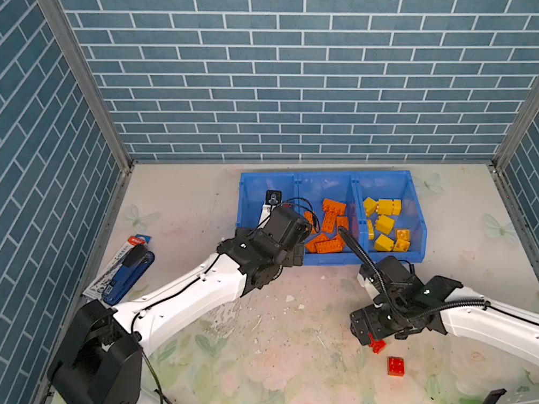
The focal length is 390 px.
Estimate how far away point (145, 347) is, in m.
0.454
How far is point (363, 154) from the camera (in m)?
1.289
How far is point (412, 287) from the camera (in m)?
0.681
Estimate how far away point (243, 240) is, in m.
0.628
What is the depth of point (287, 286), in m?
0.977
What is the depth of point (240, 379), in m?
0.837
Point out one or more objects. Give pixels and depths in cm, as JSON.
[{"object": "red lego brick small lone", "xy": [396, 366], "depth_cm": 83.2}]
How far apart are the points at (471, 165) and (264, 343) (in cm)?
84.5
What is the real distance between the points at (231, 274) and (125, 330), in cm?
15.8
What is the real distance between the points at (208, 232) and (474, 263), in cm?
71.5
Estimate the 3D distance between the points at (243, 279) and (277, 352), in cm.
37.8
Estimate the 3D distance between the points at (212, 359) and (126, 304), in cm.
45.1
